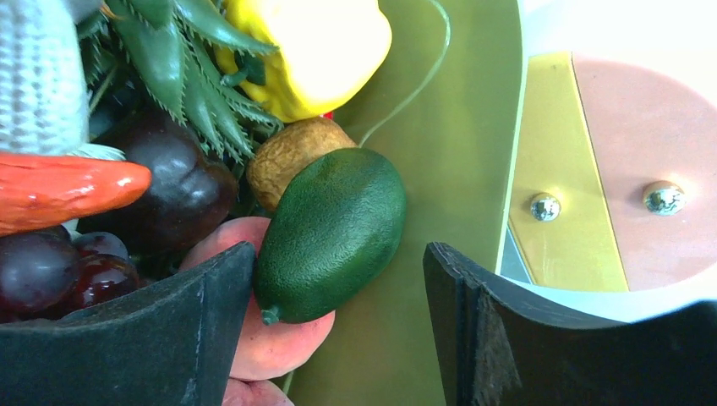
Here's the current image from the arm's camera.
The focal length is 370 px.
**Measure the yellow pepper at <330, 34> to the orange food at <58, 189>, straight line. Reply in plain English.**
13.2 cm or so.

**How wide is the green avocado, for grasping purposes? Reply in plain English.**
About 5.2 cm, judging by the image.

**Length of the green avocado (longest side)? Reply in plain English.**
Roughly 8.2 cm at its longest.

**how far away is the green avocado from the camera in this shot
Reply in plain English.**
The camera is 14.0 cm from the green avocado.

